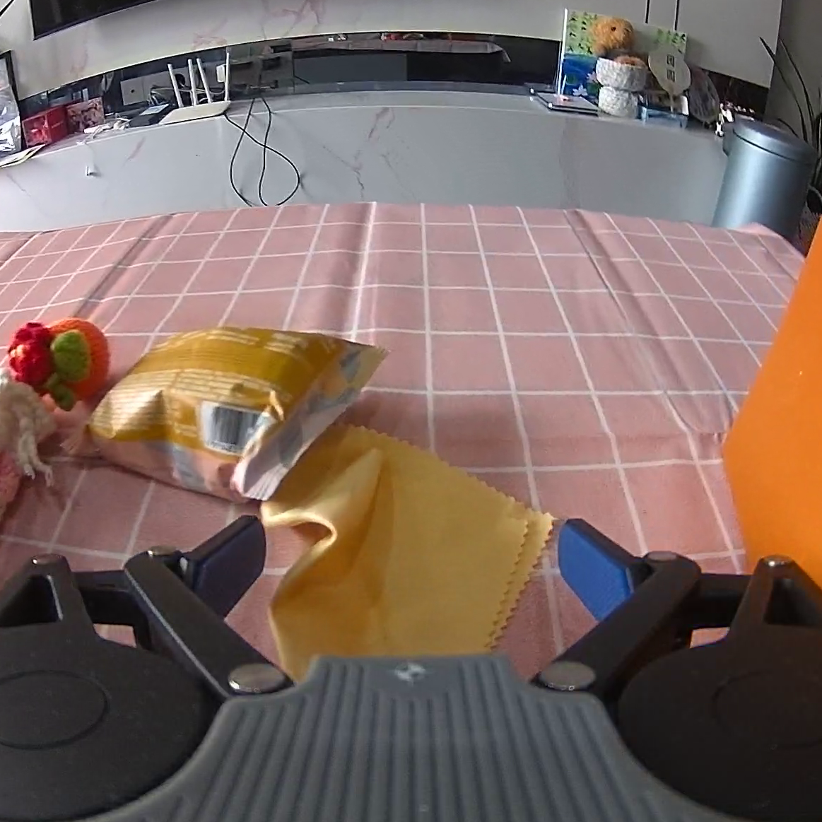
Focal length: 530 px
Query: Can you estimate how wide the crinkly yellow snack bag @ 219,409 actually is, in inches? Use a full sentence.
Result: To grasp the crinkly yellow snack bag @ 219,409, the gripper must open about 2.4 inches.
